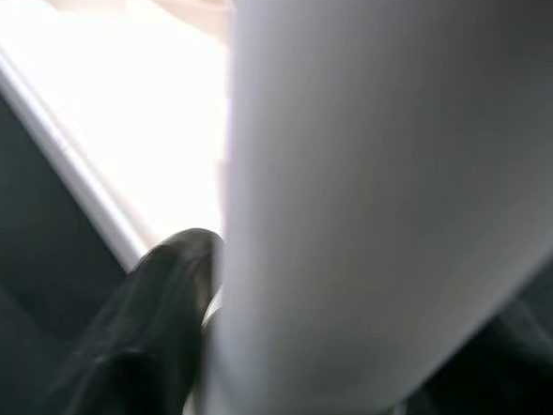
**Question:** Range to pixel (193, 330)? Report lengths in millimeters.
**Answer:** 67 millimeters

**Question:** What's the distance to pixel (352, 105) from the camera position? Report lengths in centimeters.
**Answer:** 4.6 centimeters

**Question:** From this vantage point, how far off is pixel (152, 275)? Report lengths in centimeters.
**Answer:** 6.6 centimeters

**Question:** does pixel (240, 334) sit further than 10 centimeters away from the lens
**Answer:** no

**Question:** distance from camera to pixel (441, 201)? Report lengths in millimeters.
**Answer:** 51 millimeters

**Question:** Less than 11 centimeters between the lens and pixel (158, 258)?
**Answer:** yes

